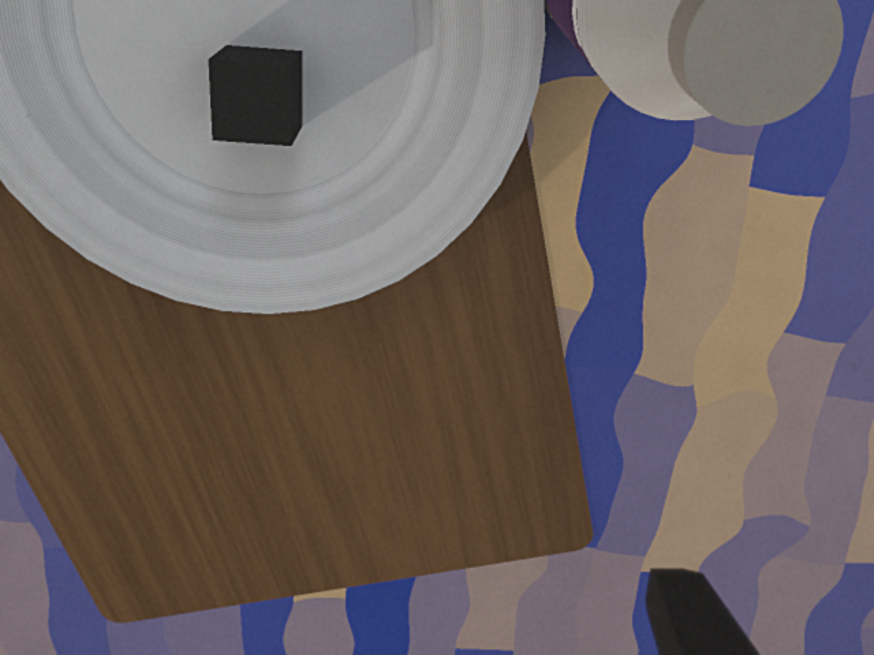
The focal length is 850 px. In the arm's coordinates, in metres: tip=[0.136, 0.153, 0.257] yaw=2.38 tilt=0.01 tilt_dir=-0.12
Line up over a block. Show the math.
Block: pixel (256, 94)
Spot straight below the gripper: (390, 137)
Offset right in the picture ≈ -0.045 m
Offset up in the picture ≈ 0.022 m
Picture right, in the arm's axes = (cos(yaw), sin(yaw)) = (cos(2.38), sin(2.38)) = (-0.724, 0.690)
Picture up, in the arm's axes = (-sin(yaw), cos(yaw)) = (-0.690, -0.724)
Move = offset right × picture right + offset up × picture up = -0.045 × (-0.724, 0.690) + 0.022 × (-0.690, -0.724) = (0.017, -0.047) m
Goal = tip + move = (0.136, 0.153) + (0.017, -0.047) = (0.153, 0.106) m
Length of the move = √(0.017² + (-0.047)²) = 0.050 m
Lined up to begin with (within 0.02 m)? 0.050 ≥ 0.02, so no
